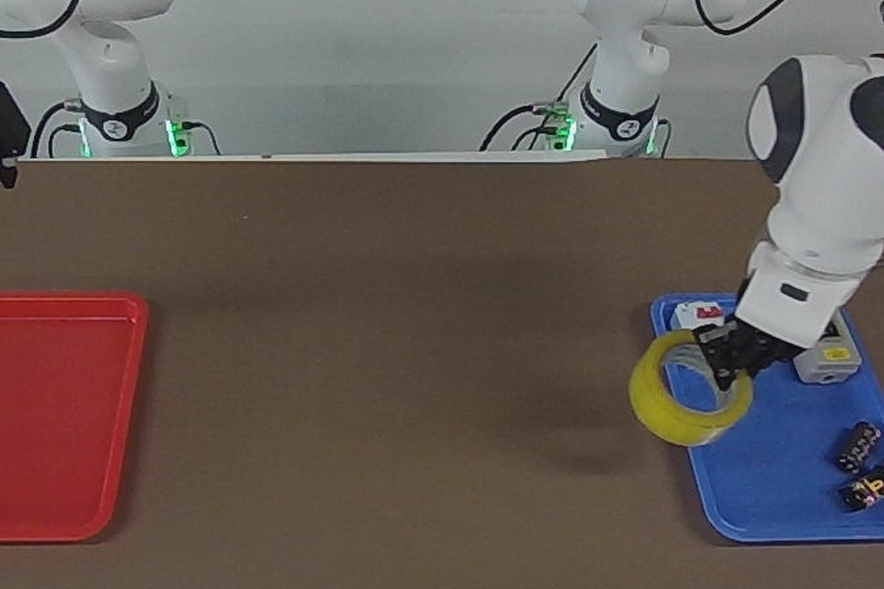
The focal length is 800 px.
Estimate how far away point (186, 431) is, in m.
0.969
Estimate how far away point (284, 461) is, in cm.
94.9
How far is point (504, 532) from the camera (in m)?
0.903
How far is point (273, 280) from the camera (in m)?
1.108
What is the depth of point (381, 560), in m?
0.882
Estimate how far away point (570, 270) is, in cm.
113.0
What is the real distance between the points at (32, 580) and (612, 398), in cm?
70.4
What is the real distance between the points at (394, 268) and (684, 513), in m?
0.483
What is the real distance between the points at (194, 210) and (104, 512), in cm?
47.6
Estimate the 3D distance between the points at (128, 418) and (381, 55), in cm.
118.0
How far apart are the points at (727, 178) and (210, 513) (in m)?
0.905
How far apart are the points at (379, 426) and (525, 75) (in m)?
1.215
